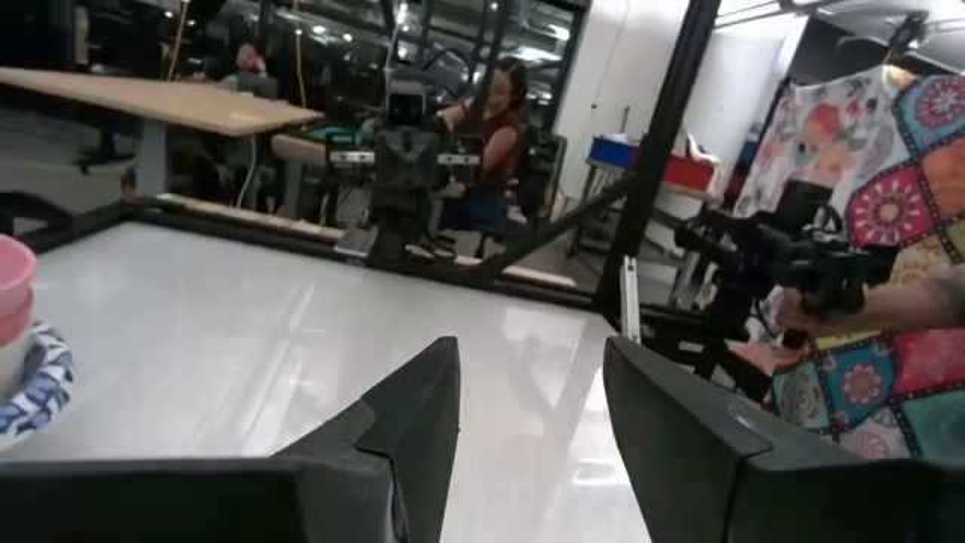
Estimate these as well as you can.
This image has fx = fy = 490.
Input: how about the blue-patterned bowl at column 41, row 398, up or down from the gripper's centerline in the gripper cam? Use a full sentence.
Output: Pointing the TCP at the blue-patterned bowl at column 41, row 398 means moving it in the image down.
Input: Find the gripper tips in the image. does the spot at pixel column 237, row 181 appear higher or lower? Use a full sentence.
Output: The spot at pixel column 237, row 181 is higher in the image.
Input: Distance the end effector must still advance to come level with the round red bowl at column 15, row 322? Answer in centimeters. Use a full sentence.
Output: Along where the gripper points, the separation between its tips and the round red bowl at column 15, row 322 is 13.1 centimeters.
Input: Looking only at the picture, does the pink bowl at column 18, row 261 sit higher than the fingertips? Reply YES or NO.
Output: YES.
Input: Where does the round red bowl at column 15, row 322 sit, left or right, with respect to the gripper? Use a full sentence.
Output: Horizontally, the round red bowl at column 15, row 322 is offset from the gripper to the left.
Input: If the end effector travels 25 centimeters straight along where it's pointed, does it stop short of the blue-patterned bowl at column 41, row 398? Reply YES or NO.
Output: NO
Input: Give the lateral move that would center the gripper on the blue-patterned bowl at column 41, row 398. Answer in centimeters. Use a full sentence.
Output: The side offset from the fingertips to the blue-patterned bowl at column 41, row 398 works out to 25.3 centimeters left.
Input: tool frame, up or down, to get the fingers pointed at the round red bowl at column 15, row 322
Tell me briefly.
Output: Move the gripper down.
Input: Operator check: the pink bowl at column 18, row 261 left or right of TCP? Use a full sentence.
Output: For alignment with the pink bowl at column 18, row 261, the direction of travel is left.
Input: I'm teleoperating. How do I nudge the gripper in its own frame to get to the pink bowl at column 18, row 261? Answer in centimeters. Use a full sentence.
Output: It's 27.6 centimeters left, 2.9 centimeters down and 16.2 centimeters forward in the gripper's frame.
